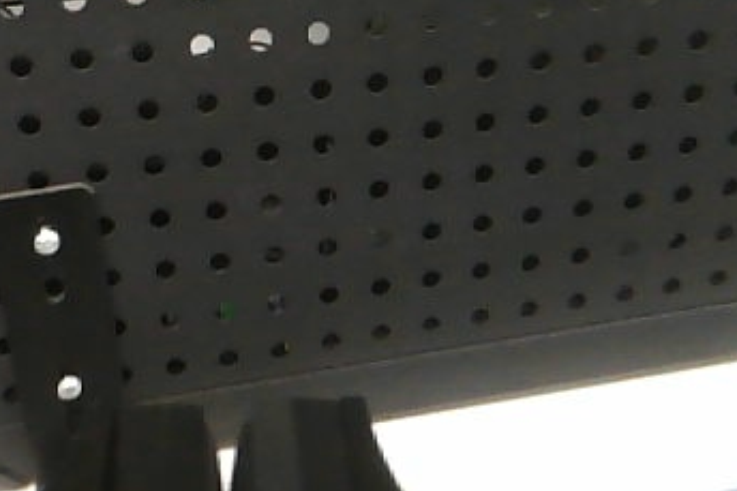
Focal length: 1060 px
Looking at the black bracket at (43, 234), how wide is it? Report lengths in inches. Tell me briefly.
The black bracket at (43, 234) is roughly 1.2 inches across.

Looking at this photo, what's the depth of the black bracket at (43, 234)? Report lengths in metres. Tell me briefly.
The distance from the camera to the black bracket at (43, 234) is 0.287 metres.

